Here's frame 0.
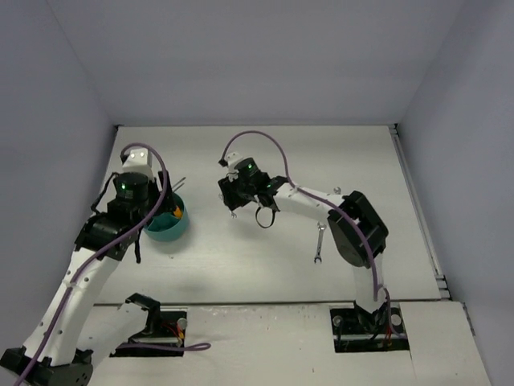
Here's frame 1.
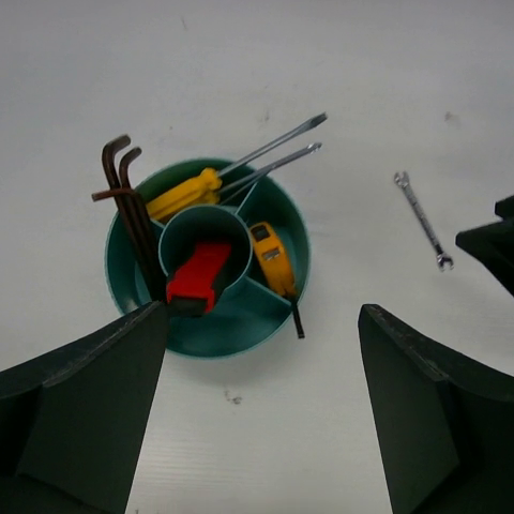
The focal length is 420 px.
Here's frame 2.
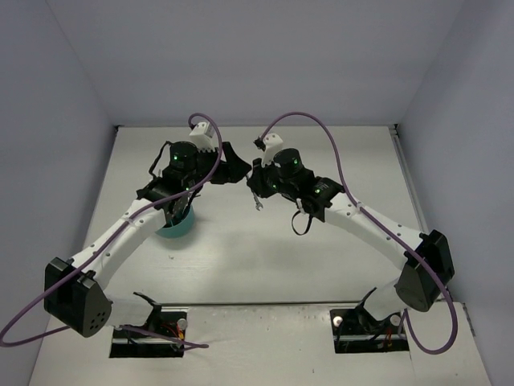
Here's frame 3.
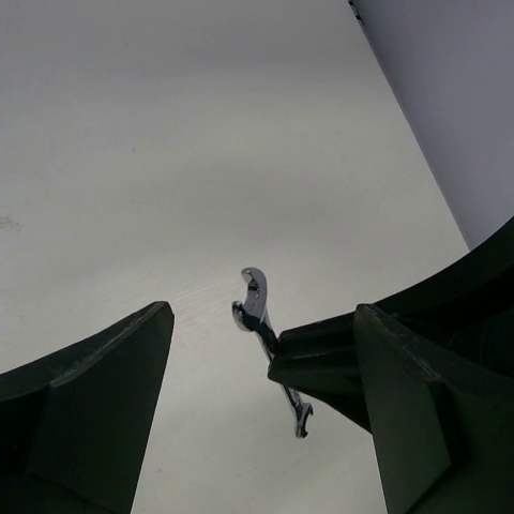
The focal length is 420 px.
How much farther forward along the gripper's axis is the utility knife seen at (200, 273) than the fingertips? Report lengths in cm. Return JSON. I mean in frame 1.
{"value_cm": 7.5}

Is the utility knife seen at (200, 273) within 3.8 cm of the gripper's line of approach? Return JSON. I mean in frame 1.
{"value": false}

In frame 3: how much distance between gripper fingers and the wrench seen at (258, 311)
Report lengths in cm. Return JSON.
{"value_cm": 1.3}

